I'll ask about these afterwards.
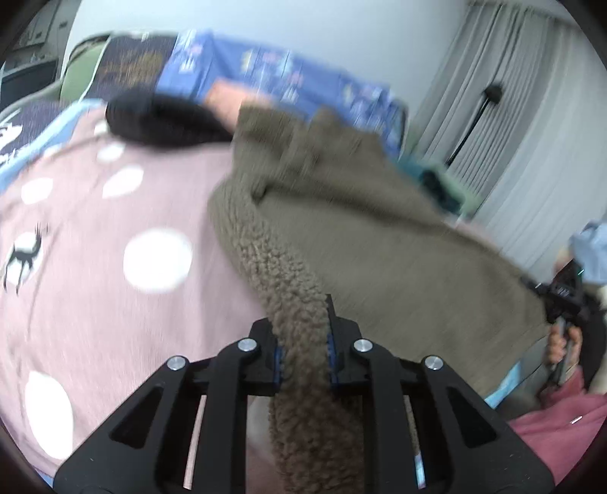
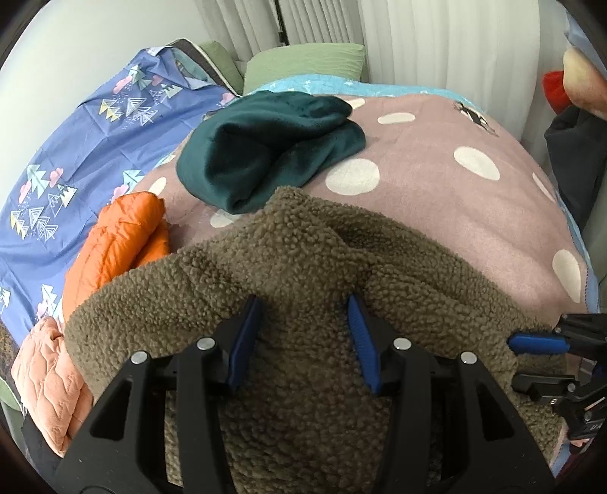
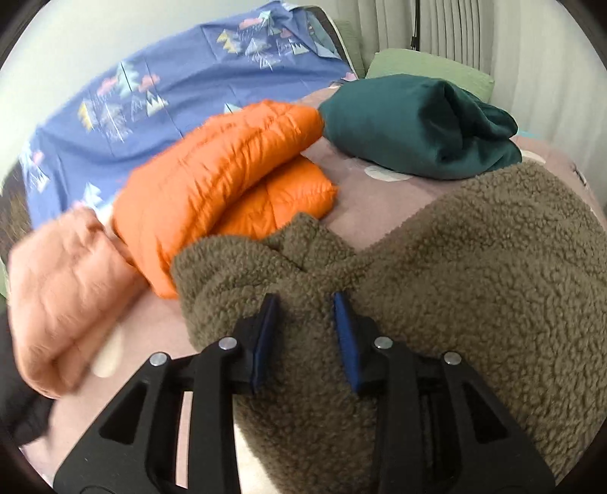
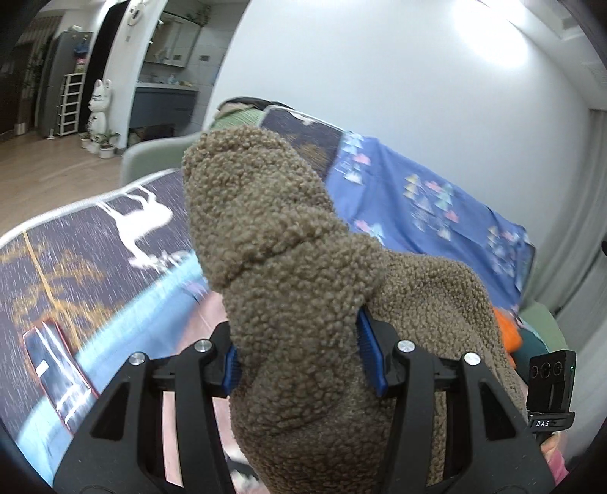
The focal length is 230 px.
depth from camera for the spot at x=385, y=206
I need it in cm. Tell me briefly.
About 108.8 cm.
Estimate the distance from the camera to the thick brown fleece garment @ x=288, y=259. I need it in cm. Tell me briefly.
8.4 cm from the camera.
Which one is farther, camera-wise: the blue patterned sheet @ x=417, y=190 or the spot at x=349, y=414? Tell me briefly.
I think the blue patterned sheet @ x=417, y=190.
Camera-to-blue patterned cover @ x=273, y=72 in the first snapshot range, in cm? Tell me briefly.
Depth: 99.0 cm.
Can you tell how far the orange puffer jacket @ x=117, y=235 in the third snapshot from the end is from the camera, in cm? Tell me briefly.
It's roughly 23.3 cm from the lens.
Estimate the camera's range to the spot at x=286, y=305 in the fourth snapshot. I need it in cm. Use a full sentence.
The camera is 8.0 cm from the spot at x=286, y=305 in the fourth snapshot.
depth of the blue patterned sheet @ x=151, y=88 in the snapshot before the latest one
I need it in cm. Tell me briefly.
55.5 cm from the camera.
